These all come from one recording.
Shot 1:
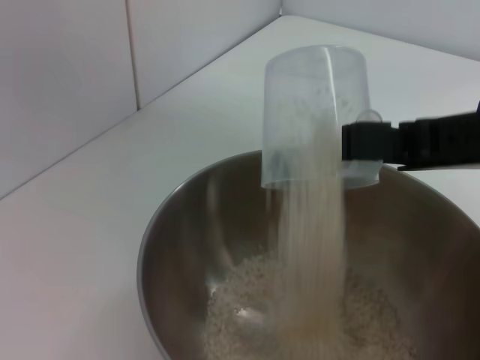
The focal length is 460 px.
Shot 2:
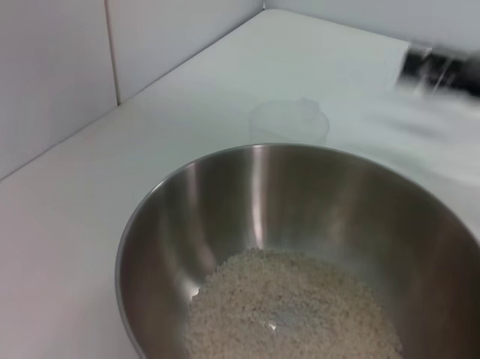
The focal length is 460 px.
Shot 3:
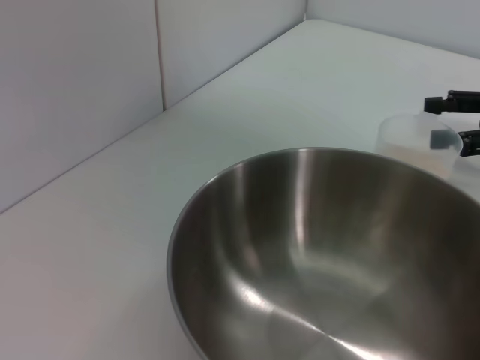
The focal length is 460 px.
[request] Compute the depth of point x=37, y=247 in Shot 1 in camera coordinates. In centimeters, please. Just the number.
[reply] 38.8
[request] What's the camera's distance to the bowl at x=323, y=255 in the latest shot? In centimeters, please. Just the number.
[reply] 38.2
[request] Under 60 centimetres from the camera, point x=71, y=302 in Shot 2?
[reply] yes
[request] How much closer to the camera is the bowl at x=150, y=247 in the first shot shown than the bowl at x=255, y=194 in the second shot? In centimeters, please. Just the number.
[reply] 8.1
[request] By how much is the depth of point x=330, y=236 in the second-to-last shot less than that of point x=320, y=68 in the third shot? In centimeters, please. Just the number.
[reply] 29.0
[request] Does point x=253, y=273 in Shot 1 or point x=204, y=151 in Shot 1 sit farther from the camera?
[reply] point x=204, y=151 in Shot 1
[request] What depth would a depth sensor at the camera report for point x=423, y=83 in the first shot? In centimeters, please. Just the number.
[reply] 62.6
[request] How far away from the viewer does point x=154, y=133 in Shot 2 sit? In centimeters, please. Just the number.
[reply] 50.2
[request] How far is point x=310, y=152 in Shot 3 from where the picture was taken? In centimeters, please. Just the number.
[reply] 36.7
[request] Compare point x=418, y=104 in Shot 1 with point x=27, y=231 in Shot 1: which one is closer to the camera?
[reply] point x=27, y=231 in Shot 1
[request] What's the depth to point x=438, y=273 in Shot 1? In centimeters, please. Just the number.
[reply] 32.3
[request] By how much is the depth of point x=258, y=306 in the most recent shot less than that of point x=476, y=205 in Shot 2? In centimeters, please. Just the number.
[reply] 9.3
